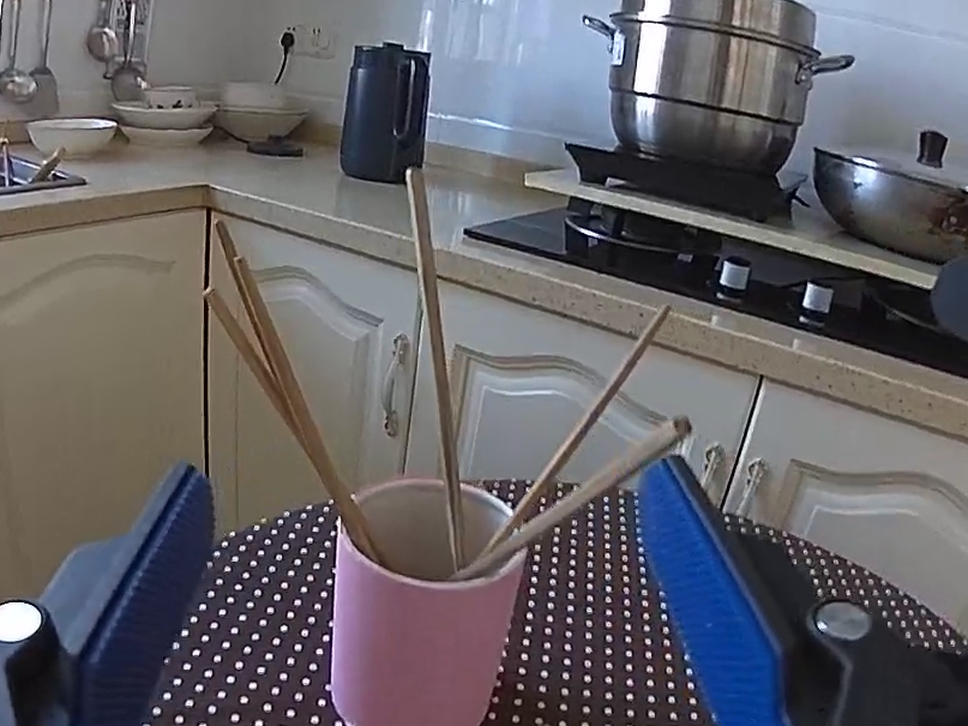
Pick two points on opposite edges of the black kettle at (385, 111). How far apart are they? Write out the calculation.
True span ≈ 13.4 cm
Edges: (346, 108), (426, 115)
Apparent span = √((426 - 346)² + (115 - 108)²) = 80 px
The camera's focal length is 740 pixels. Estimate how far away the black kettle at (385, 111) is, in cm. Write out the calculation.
Distance from the camera = focal length × true span / apparent span = 740 × 13.4 / 80 = 124.0 cm
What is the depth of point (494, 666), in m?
0.30
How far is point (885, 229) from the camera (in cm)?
71.9
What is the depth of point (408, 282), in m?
0.89
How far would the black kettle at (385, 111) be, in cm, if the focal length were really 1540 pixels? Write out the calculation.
Distance from the camera = focal length × true span / apparent span = 1540 × 13.4 / 80 = 257.9 cm
